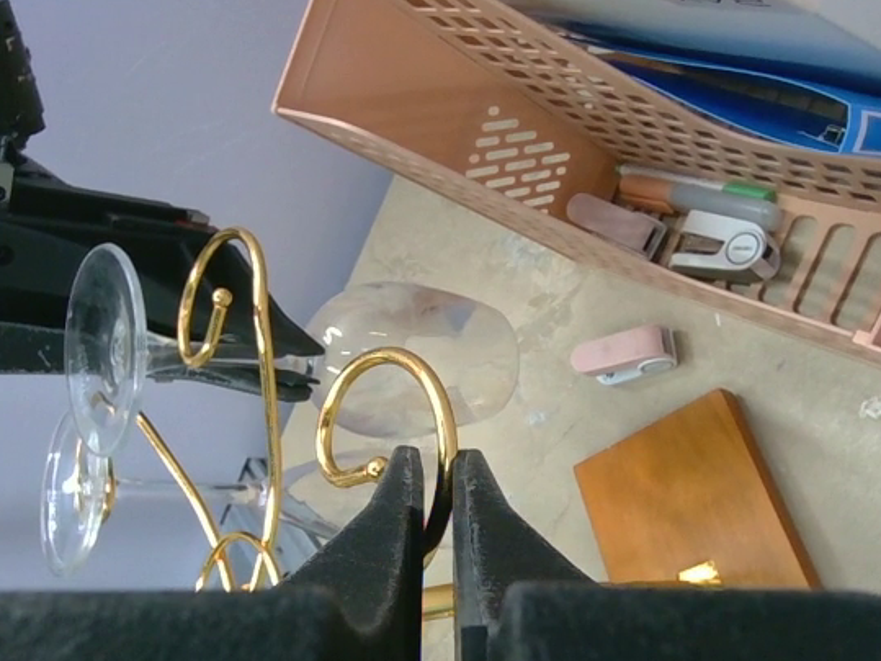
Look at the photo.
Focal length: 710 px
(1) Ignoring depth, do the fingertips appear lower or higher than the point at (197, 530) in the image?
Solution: Higher.
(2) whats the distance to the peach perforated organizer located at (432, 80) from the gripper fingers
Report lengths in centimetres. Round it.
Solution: 33 centimetres.
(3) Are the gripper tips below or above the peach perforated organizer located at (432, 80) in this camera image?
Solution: Below.
